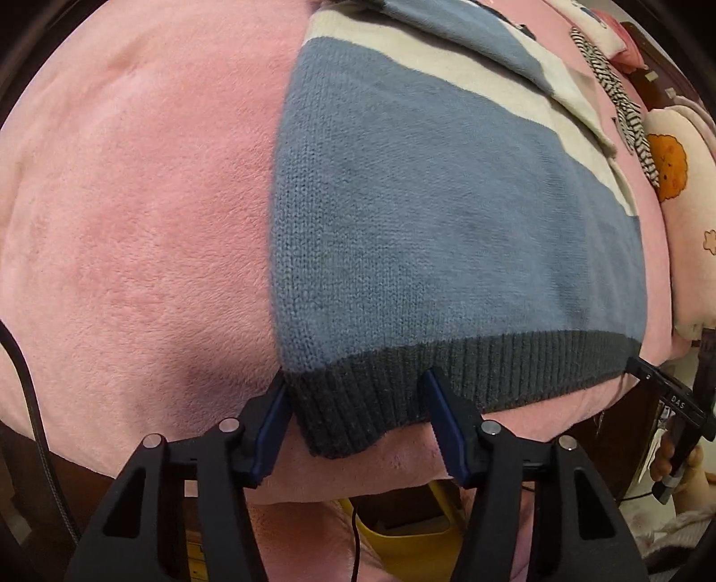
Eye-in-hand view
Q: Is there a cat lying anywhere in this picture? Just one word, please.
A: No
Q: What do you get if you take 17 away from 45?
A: 28
Q: I need to know: is the sweater located at (448, 215) over 8 cm from the camera? Reply YES or NO.
A: YES
Q: From the camera, how far is the pink bed located at (134, 202)?
A: 8.8 cm
Q: How far is it from the sweater located at (448, 215) over to pixel (319, 281)?
A: 7.1 cm
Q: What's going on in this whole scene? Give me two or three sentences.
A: A knitted garment with blue, cream and dark grey sections is spread on a plush pink cover, with a black gripper at its lower edge. On the right, a hand is near another black device that also reaches the hem. Pillows and a black-and-white patterned fabric lie toward the upper right, and something yellow is visible below.
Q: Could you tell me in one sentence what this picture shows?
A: A black two-fingered gripper is at the ribbed hem of a blue, cream and dark grey knitted garment lying on a fuzzy pink surface.
